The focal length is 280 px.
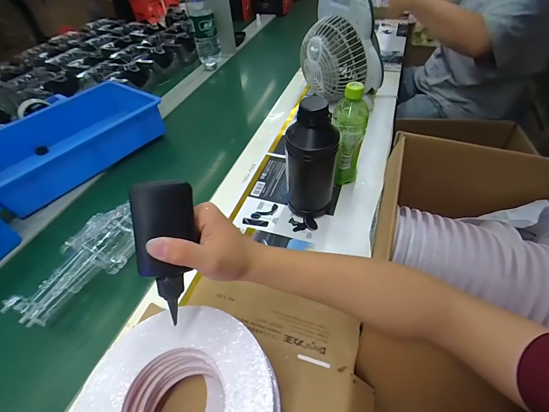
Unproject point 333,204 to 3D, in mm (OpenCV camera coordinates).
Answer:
(121, -4, 578)

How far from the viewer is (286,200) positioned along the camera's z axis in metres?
0.585

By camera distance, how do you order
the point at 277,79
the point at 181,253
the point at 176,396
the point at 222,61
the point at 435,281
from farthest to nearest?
the point at 277,79 → the point at 222,61 → the point at 176,396 → the point at 435,281 → the point at 181,253

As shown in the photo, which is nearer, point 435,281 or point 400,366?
point 435,281

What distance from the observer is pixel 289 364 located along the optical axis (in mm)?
387

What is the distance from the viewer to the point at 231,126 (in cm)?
121.2

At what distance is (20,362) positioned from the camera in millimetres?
415

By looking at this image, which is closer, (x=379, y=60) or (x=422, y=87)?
(x=379, y=60)

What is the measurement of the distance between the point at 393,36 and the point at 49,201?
1289 mm

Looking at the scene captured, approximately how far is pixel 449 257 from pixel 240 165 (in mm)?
467

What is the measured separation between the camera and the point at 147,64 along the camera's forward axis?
953 mm

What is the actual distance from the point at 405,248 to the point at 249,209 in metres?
0.305

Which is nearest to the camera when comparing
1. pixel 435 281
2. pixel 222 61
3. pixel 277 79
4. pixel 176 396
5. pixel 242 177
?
pixel 435 281

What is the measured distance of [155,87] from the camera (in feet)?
3.324

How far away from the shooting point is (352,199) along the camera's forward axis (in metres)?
0.587

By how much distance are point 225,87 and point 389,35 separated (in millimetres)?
696

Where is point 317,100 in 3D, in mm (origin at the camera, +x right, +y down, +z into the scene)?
(64, -156, 417)

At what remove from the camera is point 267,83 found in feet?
8.090

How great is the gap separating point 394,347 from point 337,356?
7.9 cm

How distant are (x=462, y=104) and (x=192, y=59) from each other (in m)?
1.027

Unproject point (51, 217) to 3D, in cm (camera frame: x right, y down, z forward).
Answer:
(-47.6, 2.5, 60.3)

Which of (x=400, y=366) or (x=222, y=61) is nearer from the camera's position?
(x=400, y=366)

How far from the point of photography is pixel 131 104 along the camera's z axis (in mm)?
879
